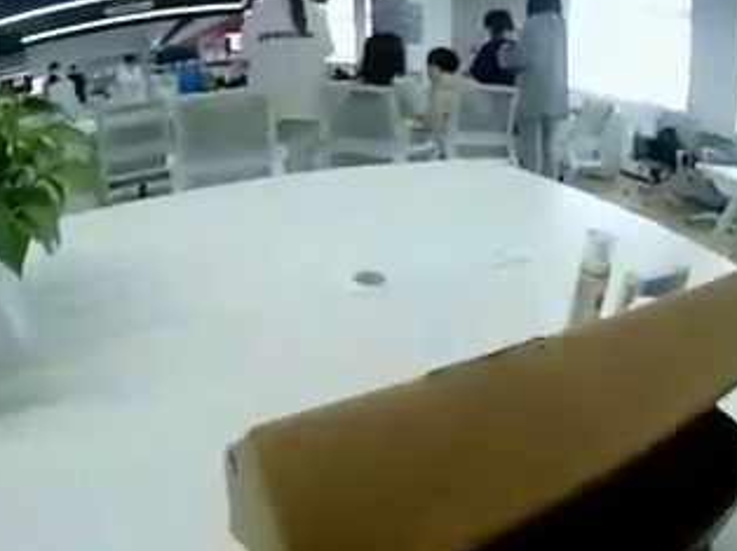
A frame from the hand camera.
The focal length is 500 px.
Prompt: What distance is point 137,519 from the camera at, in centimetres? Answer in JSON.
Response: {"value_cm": 28.0}

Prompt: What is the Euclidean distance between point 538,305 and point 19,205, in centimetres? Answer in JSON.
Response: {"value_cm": 58.1}

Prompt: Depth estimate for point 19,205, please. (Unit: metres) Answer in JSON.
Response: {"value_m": 0.403}

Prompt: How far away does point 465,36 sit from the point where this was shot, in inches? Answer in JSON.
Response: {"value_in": 242.5}

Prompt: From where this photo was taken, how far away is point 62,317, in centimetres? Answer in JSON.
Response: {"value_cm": 52.9}

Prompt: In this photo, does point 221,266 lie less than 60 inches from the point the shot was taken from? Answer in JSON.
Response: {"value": true}

